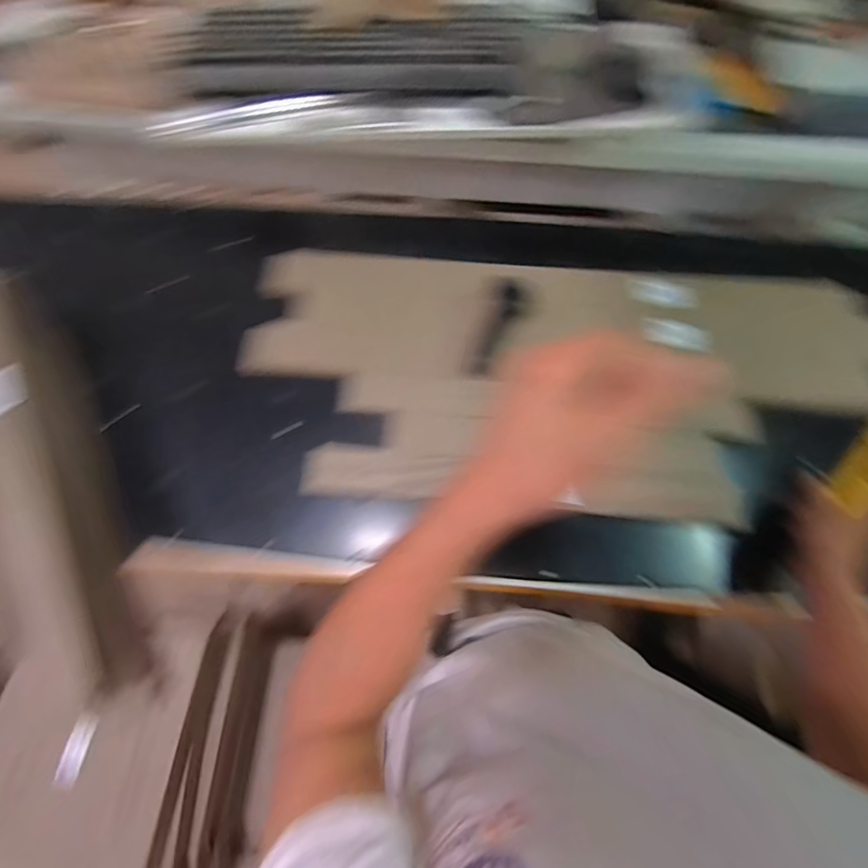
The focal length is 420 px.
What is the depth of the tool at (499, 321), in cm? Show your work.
Opposite edges: (514, 278), (482, 376)
Actual size across the view ≈ 14.9 cm
Apparent size = √((514 - 482)² + (376 - 278)²) = 103 px
Distance = focal length · actual size / apparent size = 420 · 14.9 / 103 = 60.8 cm
